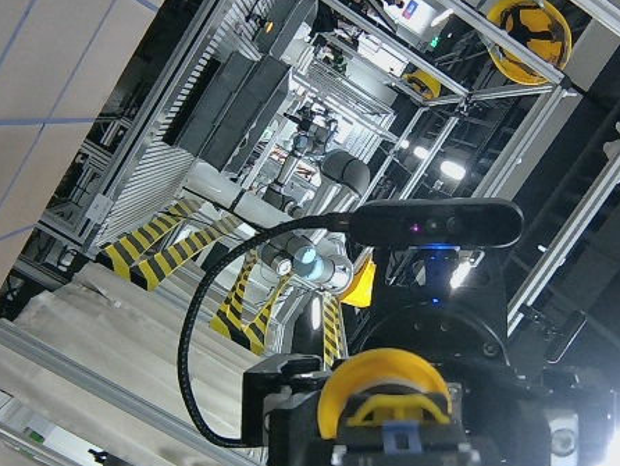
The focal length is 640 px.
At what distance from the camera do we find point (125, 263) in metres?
2.100

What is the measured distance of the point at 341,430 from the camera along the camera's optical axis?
0.146 meters

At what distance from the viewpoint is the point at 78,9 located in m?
0.909

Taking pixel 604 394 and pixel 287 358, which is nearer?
pixel 604 394

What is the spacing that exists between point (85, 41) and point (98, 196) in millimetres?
1006

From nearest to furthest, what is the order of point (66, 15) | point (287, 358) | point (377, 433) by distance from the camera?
point (377, 433), point (287, 358), point (66, 15)

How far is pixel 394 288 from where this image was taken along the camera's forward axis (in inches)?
12.01

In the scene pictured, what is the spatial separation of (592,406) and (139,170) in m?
1.963

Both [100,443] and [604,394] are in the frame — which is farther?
[100,443]

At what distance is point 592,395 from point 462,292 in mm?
94

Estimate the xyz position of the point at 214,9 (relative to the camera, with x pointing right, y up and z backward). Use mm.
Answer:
(-260, 614, -1799)

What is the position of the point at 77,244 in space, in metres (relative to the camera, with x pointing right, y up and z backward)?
(-0.704, -0.034, -1.998)

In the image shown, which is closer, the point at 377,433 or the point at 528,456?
the point at 377,433

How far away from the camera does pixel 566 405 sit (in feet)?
0.698

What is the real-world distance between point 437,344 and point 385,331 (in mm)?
24

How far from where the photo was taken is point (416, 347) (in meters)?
0.286

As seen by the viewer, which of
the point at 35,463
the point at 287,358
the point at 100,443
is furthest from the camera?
the point at 100,443

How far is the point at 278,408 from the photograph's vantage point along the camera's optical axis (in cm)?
19.8

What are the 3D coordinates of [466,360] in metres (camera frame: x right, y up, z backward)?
(0.062, -0.051, -0.251)

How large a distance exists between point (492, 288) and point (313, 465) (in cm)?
19.6

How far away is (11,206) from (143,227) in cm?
140.8

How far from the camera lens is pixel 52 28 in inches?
34.31

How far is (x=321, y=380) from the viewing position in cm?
23.8
